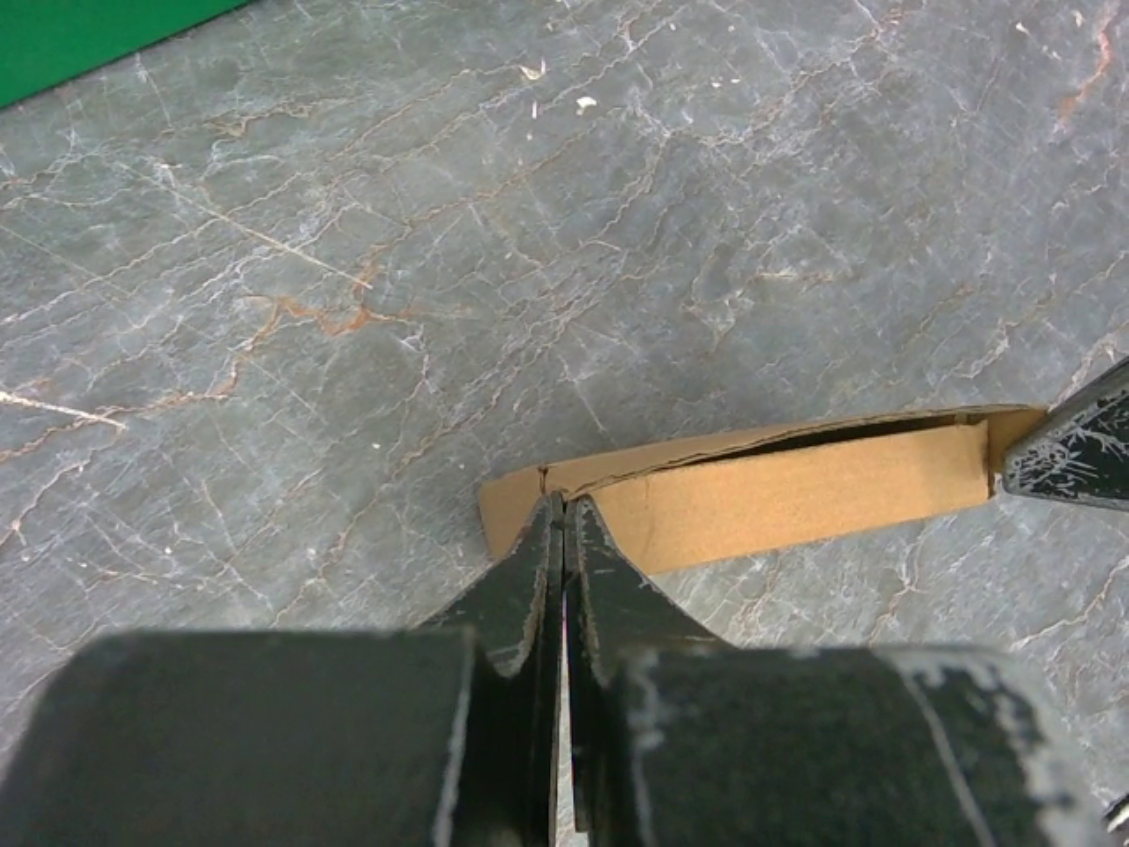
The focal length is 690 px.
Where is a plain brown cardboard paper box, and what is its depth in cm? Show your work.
Position in the image: (688, 502)
Endpoints: (757, 429), (779, 546)
Span in the image = sqrt((779 - 757)^2 + (546 - 429)^2) = 119 px
Real span ≈ 2.9 cm
Distance = focal length * real span / span in the image = 690 * 2.9 / 119 = 16.8 cm
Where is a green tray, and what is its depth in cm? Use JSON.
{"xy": [53, 39], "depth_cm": 21.4}
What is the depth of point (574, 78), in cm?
28.8
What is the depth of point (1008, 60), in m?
0.365
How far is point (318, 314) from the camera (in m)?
0.237
